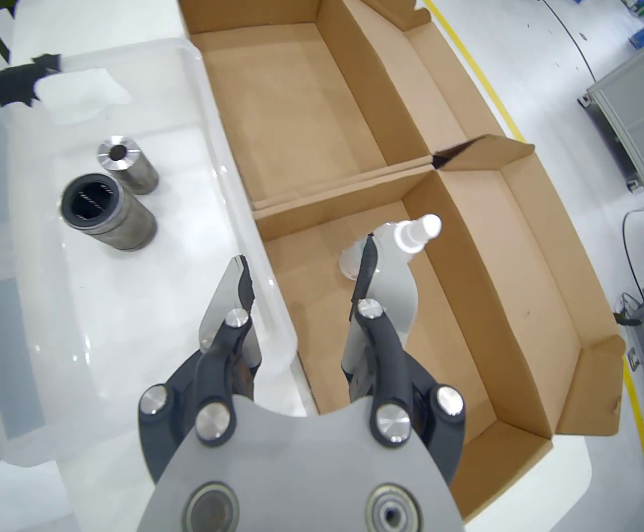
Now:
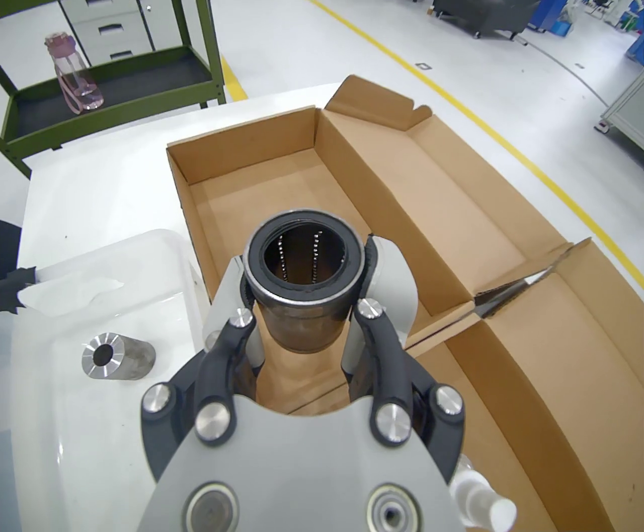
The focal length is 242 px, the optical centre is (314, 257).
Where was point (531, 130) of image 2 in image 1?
[520, 87]
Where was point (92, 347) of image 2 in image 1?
[108, 145]
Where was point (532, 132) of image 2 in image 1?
[520, 90]
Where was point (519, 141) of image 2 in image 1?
[506, 96]
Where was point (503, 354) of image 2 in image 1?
[446, 198]
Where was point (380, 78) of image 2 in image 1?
out of view
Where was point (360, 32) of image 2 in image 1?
out of view
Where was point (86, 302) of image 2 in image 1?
[96, 113]
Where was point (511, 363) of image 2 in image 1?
[451, 204]
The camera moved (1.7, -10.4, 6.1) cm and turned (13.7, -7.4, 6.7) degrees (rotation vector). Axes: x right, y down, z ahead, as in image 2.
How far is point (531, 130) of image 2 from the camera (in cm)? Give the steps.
Match in image 1: (520, 87)
Lens distortion: too large to triangulate
Depth by eye ~ 152.9 cm
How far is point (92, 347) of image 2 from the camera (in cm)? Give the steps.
Match in image 1: (108, 145)
Lens distortion: too large to triangulate
Depth by eye ~ 19.8 cm
